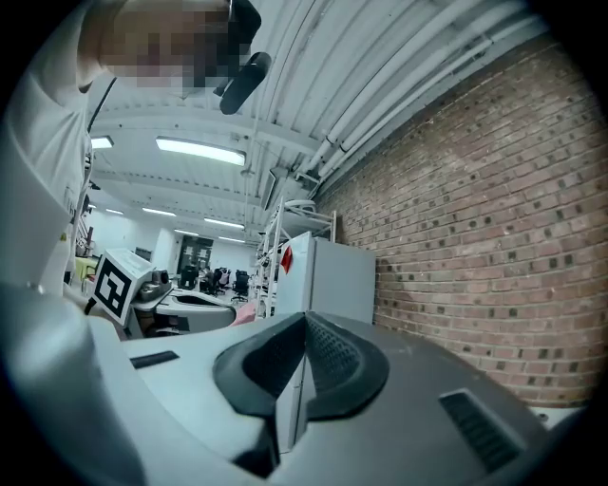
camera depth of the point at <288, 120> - 4.3 feet
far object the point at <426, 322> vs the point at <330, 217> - the point at <330, 217>
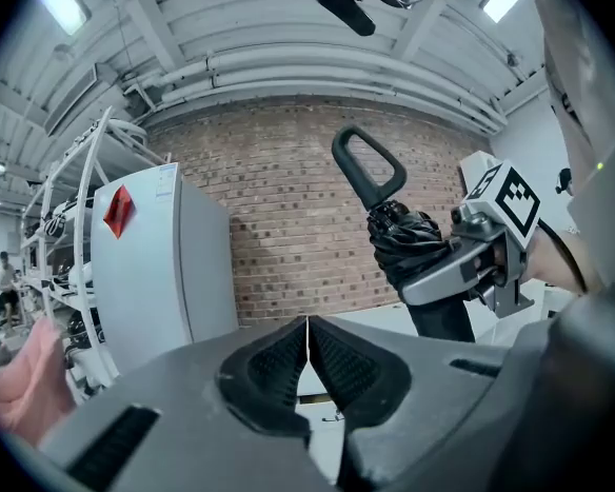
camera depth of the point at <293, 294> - 3.4 feet
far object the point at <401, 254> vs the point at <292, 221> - the point at <292, 221>
